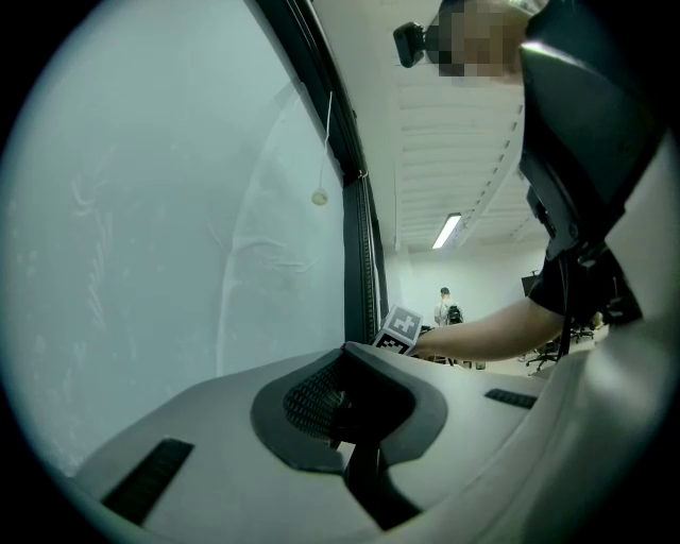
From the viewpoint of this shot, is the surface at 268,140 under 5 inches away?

No

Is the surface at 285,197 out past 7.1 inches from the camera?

Yes

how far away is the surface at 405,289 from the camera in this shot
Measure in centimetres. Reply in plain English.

The surface at 405,289 lies at roughly 304.8 centimetres from the camera.

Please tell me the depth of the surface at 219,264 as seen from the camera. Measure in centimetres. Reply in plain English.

The estimated depth of the surface at 219,264 from the camera is 12.2 centimetres.

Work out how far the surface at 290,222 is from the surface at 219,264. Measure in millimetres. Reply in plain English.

A straight line from the surface at 290,222 to the surface at 219,264 would be 142 millimetres long.

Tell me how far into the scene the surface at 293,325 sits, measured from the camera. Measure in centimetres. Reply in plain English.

The estimated depth of the surface at 293,325 from the camera is 22.7 centimetres.

